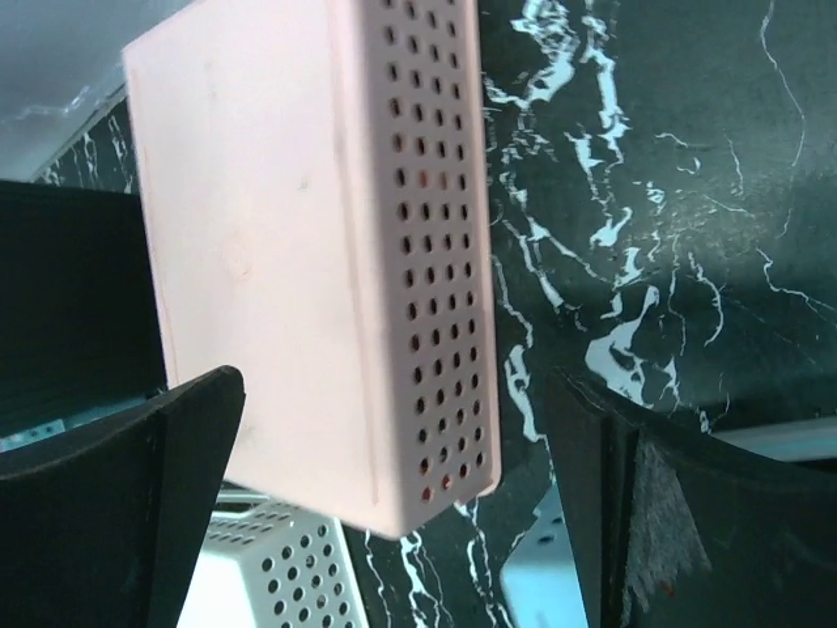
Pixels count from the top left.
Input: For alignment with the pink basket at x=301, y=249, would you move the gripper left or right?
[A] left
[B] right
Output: A
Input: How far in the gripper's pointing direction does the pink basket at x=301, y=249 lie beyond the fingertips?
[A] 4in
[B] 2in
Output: A
